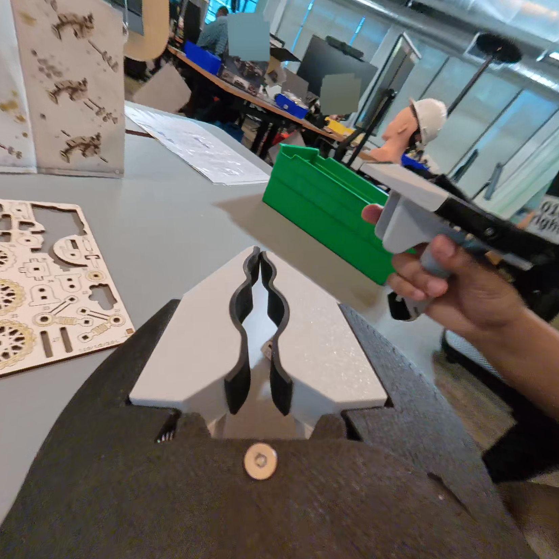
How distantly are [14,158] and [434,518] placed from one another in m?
0.375

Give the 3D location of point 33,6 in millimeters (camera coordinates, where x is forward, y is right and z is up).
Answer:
(221, -213, 237)

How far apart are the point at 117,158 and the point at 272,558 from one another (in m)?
0.387

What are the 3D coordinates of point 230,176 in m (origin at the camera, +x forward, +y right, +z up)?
(0.522, -0.096, 0.202)

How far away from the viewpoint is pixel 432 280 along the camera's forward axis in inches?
9.63

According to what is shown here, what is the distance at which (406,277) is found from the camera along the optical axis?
262mm

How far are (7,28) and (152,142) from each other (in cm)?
25.5

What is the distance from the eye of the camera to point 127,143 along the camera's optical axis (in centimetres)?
41.4

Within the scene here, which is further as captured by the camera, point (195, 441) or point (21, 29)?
point (21, 29)

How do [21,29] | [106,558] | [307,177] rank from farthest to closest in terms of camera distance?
1. [307,177]
2. [21,29]
3. [106,558]

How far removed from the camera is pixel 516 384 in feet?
0.946

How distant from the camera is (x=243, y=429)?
18.2 cm

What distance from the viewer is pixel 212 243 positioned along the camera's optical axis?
1.065 feet

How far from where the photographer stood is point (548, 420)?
0.326 metres

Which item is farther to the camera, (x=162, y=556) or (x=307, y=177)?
(x=307, y=177)

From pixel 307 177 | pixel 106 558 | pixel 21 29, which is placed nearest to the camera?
pixel 106 558

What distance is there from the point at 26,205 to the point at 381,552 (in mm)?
314

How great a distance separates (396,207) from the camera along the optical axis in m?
0.223

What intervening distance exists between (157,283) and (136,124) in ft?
1.390

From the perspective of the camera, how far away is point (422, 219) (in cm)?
22.2

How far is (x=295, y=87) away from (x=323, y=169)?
343.7 cm

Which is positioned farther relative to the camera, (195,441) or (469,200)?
(469,200)

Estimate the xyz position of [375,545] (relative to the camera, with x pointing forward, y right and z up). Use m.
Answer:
(0.042, 0.014, -0.040)
